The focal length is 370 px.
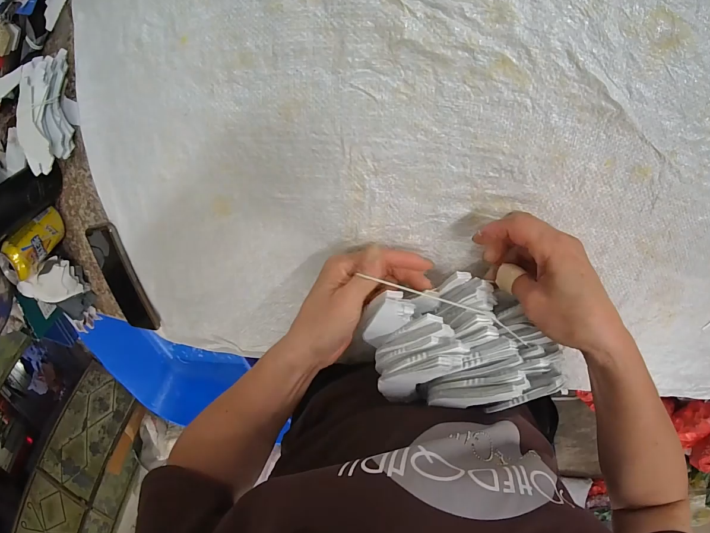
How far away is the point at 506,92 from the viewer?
22.0cm

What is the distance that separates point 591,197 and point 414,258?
0.153 metres

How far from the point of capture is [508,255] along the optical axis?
275 millimetres

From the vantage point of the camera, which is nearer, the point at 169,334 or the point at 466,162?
the point at 466,162

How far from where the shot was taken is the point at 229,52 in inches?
9.70

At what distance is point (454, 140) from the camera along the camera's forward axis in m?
0.251

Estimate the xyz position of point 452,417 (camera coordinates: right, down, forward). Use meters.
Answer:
(0.074, 0.118, 0.261)

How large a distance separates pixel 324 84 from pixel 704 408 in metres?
1.339

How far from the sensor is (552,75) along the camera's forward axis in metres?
0.202

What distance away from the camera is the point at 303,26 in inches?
8.83

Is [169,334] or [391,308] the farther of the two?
[169,334]

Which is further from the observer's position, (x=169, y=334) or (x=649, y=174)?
(x=169, y=334)

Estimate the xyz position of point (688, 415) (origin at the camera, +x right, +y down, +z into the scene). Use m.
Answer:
(1.045, 0.466, 0.719)

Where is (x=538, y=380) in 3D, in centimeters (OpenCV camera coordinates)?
(13.6, 8.5, 23.8)

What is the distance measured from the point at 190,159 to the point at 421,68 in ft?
0.722

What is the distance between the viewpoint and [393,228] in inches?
12.03

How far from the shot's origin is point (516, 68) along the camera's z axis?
20.8 centimetres

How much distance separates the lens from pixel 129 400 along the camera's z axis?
2182 mm

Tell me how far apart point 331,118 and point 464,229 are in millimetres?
140

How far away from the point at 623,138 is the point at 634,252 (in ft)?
0.358

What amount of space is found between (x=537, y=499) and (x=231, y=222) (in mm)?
337
